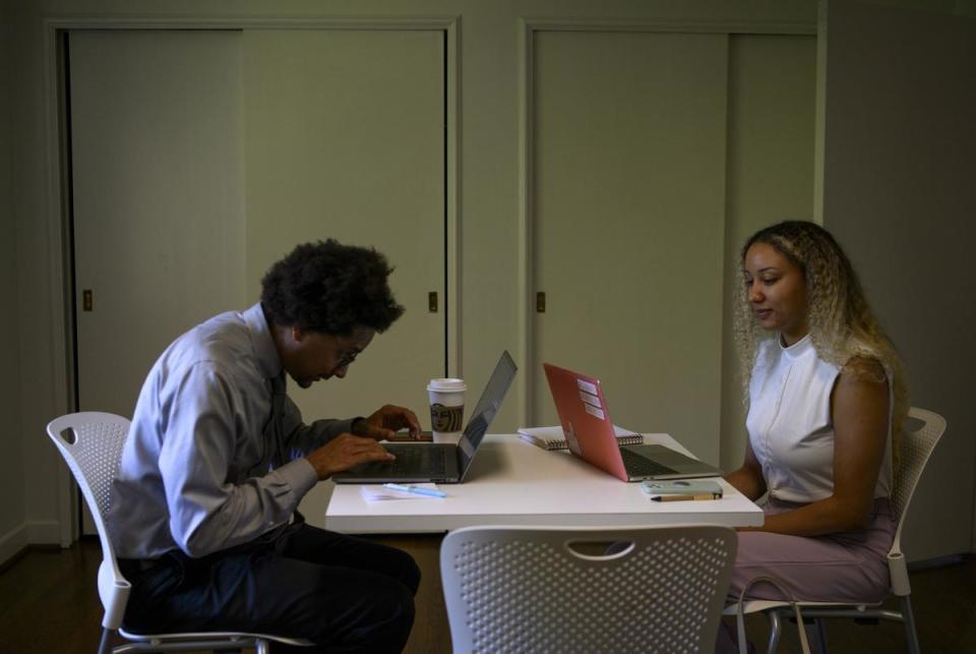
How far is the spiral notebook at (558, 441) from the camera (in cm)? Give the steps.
Endpoints: (522, 438), (643, 437)
Actual size ≈ 28.7 cm
Size in pixels = sqrt((643 - 522)^2 + (438 - 437)^2) = 121 px
Focal length ≈ 870 px
Depth = focal length * actual size / size in pixels = 870 * 28.7 / 121 = 206.4 cm
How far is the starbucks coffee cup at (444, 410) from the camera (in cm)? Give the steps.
Endpoints: (446, 378), (446, 443)
Actual size ≈ 15.3 cm
Size in pixels = 443 - 378 = 65 px
Depth = focal length * actual size / size in pixels = 870 * 15.3 / 65 = 204.8 cm
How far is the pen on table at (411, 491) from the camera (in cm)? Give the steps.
Endpoints: (383, 485), (446, 494)
Actual size ≈ 11.5 cm
Size in pixels = sqrt((446 - 383)^2 + (494 - 485)^2) = 64 px
Depth = focal length * actual size / size in pixels = 870 * 11.5 / 64 = 156.3 cm
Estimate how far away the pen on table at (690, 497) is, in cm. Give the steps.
Endpoints: (650, 499), (722, 495)
Actual size ≈ 12.8 cm
Size in pixels = sqrt((722 - 650)^2 + (499 - 495)^2) = 72 px
Depth = focal length * actual size / size in pixels = 870 * 12.8 / 72 = 154.7 cm
